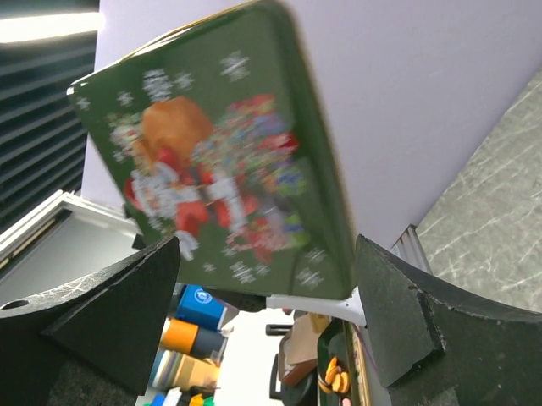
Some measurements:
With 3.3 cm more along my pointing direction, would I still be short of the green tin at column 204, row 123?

Yes.

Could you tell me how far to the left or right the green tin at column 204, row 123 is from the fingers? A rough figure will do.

Left 3 cm.

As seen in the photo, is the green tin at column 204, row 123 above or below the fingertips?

Above.

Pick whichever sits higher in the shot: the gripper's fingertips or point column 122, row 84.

Point column 122, row 84.

